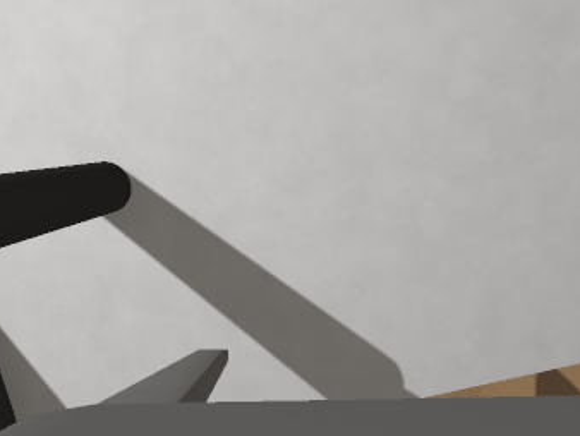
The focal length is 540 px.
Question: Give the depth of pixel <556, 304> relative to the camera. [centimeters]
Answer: About 90 cm.

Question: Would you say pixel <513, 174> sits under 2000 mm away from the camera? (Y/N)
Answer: Y.

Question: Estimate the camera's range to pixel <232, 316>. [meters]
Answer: About 1.00 m.

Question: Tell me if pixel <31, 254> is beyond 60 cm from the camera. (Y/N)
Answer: Y.

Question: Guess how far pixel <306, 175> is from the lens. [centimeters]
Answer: About 94 cm.

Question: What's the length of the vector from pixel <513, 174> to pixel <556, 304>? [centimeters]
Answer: About 24 cm.

